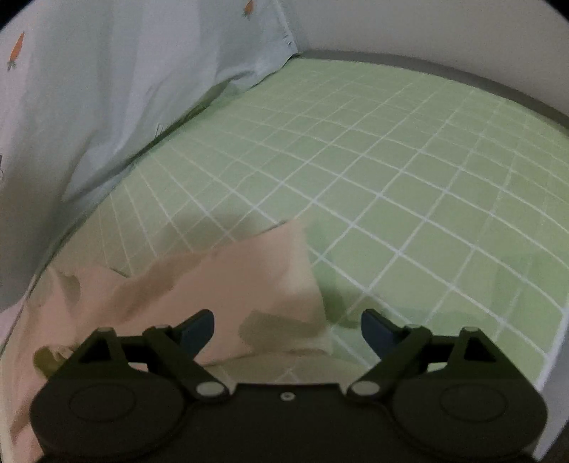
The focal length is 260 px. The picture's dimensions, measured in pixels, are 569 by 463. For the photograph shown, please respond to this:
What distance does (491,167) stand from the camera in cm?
18.9

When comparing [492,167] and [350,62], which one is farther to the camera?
[350,62]

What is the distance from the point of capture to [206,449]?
3.5 centimetres

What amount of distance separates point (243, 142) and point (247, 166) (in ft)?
0.188

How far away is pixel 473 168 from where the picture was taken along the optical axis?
0.641 ft

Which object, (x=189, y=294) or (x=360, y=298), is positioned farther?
(x=189, y=294)

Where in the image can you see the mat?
(390, 178)

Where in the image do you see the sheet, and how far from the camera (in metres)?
(88, 107), 0.309 metres

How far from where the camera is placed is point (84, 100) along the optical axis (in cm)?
29.8

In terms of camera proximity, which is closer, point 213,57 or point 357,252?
point 357,252

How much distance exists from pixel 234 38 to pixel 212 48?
0.179ft

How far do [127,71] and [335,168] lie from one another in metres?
0.408

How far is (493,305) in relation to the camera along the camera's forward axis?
13.1cm

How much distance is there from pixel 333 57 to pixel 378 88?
197 mm

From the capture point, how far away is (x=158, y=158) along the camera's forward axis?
38.7 cm

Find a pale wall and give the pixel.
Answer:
(462, 42)

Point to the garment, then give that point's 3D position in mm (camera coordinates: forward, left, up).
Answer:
[248,274], at (202, 31, -24)

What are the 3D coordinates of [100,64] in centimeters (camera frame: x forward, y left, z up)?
(28.1, 32.1, 30.4)

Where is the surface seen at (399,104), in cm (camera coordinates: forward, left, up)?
(28.2, -14.1, 17.8)

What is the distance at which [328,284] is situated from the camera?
17.9cm

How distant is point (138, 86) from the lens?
1.155 ft
